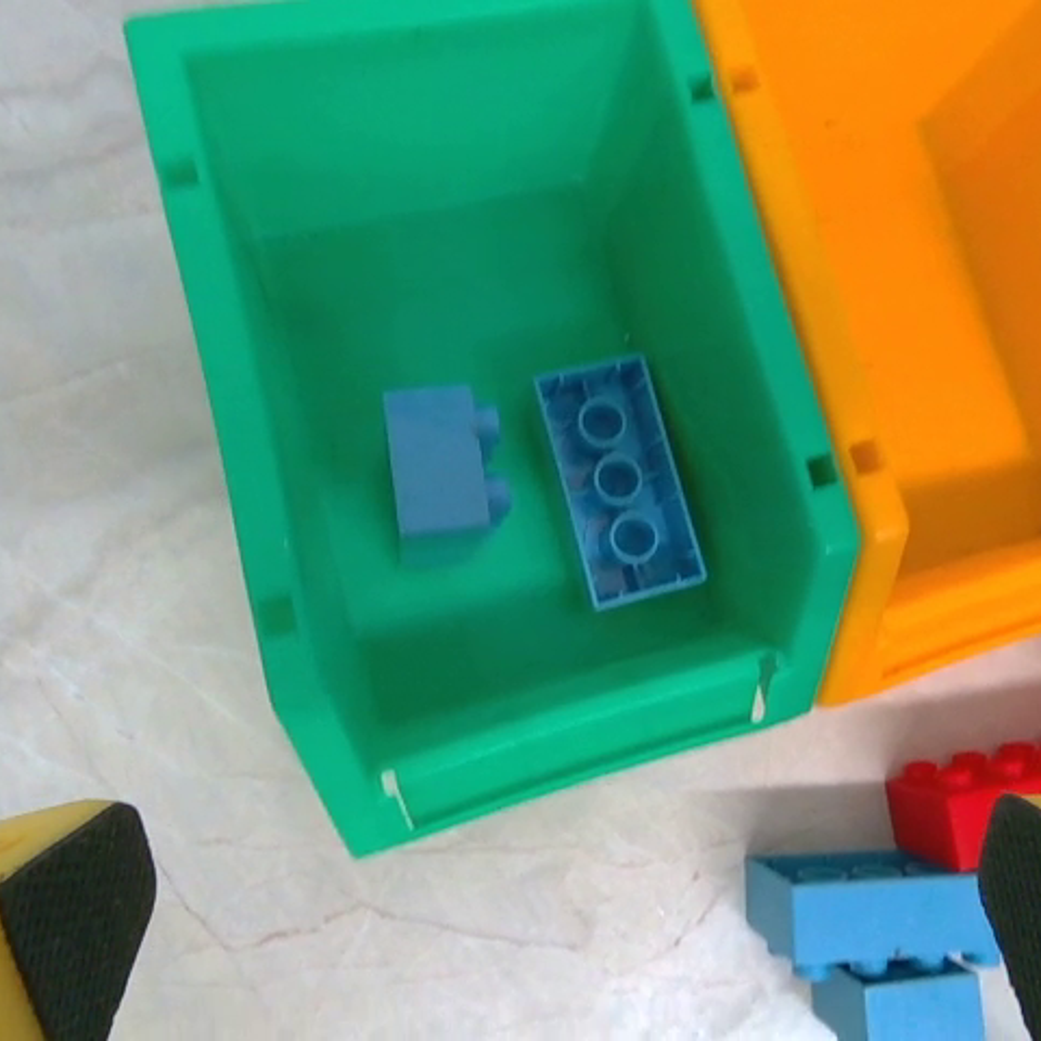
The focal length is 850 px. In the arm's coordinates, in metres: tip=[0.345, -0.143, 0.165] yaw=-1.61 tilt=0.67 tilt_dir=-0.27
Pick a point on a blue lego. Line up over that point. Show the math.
Blue lego: pixel (625, 499)
Spot straight below the gripper: (480, 768)
Offset right in the image ≈ 0.038 m
Offset up in the image ≈ 0.067 m
Image right, in the arm's axes = (cos(yaw), sin(yaw)) = (cos(-1.61), sin(-1.61)) = (-0.039, -0.999)
Image up, in the arm's axes = (-sin(yaw), cos(yaw)) = (0.999, -0.039)
Move = offset right × image right + offset up × image up = 0.038 × (-0.039, -0.999) + 0.067 × (0.999, -0.039) = (0.065, -0.041) m
Goal = tip + move = (0.345, -0.143) + (0.065, -0.041) = (0.410, -0.184) m
Length of the move = √(0.065² + (-0.041)²) = 0.077 m
Lined up to begin with (within 0.02 m)? 0.077 ≥ 0.02, so no
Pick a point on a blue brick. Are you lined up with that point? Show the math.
Blue brick: pixel (914, 1003)
Spot straight below the gripper: (480, 768)
Offset right in the image ≈ 0.110 m
Offset up in the image ≈ -0.061 m
Image right, in the arm's axes = (cos(yaw), sin(yaw)) = (cos(-1.61), sin(-1.61)) = (-0.039, -0.999)
Image up, in the arm's axes = (-sin(yaw), cos(yaw)) = (0.999, -0.039)
Move = offset right × image right + offset up × image up = 0.110 × (-0.039, -0.999) + (-0.061) × (0.999, -0.039) = (-0.065, -0.108) m
Goal = tip + move = (0.345, -0.143) + (-0.065, -0.108) = (0.280, -0.251) m
Length of the move = √((-0.065)² + (-0.108)²) = 0.126 m
Lined up (within 0.02 m)? 0.126 ≥ 0.02, so no
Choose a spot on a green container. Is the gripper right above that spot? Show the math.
Green container: pixel (480, 194)
Spot straight below the gripper: (480, 768)
Offset right in the image ≈ 0.000 m
Offset up in the image ≈ 0.161 m
Image right, in the arm's axes = (cos(yaw), sin(yaw)) = (cos(-1.61), sin(-1.61)) = (-0.039, -0.999)
Image up, in the arm's axes = (-sin(yaw), cos(yaw)) = (0.999, -0.039)
Move = offset right × image right + offset up × image up = 0.000 × (-0.039, -0.999) + 0.161 × (0.999, -0.039) = (0.161, -0.006) m
Goal = tip + move = (0.345, -0.143) + (0.161, -0.006) = (0.506, -0.149) m
Length of the move = √(0.161² + (-0.006)²) = 0.161 m
Lined up (within 0.02 m)? 0.161 ≥ 0.02, so no
